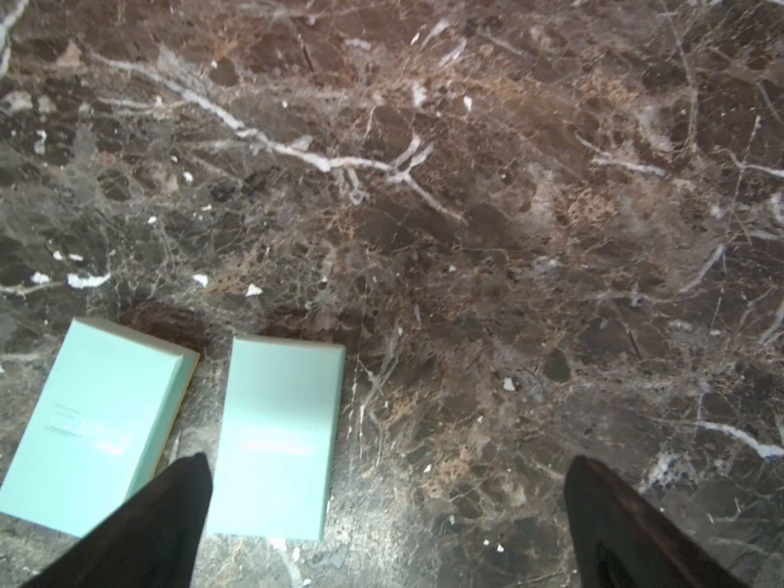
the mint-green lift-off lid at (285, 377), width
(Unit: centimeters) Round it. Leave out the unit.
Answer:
5
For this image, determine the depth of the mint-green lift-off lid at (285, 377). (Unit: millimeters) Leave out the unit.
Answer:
173
